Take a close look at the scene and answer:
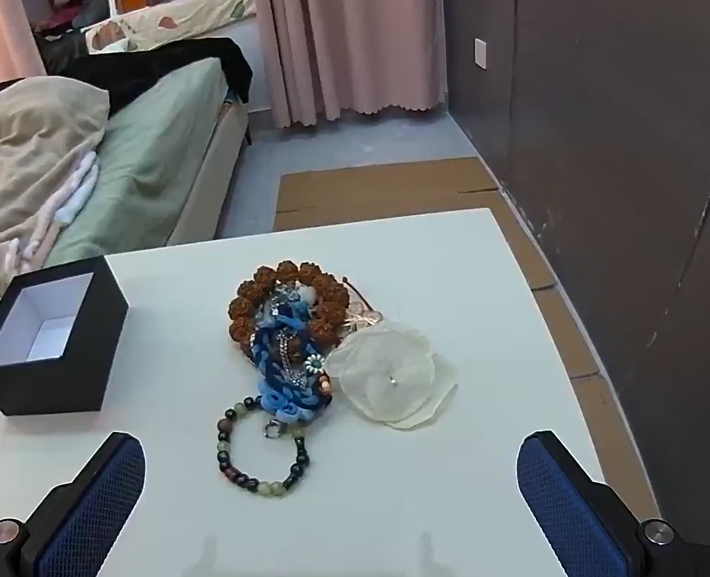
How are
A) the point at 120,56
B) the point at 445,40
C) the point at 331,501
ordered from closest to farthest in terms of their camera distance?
the point at 331,501 < the point at 120,56 < the point at 445,40

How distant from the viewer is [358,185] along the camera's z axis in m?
1.38

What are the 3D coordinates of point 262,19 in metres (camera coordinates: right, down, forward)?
(-0.316, -0.976, 1.383)

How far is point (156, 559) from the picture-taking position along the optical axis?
7.92 inches

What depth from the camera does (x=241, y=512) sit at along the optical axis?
8.84 inches

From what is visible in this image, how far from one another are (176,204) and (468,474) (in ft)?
2.49

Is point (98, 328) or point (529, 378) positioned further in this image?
point (98, 328)

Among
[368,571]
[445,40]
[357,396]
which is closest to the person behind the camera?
[368,571]

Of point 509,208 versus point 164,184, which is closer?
point 164,184

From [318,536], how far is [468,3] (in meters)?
1.53

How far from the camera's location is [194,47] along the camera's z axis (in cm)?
118.4

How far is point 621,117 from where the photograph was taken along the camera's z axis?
2.064 ft

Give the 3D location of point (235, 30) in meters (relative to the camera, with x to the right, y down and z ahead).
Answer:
(-0.450, -1.015, 1.496)

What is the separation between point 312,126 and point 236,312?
1.64 metres

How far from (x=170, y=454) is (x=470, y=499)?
0.18 metres

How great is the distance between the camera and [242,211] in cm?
133.7

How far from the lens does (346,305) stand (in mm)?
328

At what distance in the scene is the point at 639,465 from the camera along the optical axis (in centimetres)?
61.7

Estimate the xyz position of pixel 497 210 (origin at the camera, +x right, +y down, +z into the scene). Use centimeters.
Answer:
(40.5, -22.2, 121.2)

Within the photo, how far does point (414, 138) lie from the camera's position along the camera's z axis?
63.79 inches

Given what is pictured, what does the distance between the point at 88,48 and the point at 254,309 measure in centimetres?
184.0

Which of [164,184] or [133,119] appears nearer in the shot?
[164,184]

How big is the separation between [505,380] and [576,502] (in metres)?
0.21
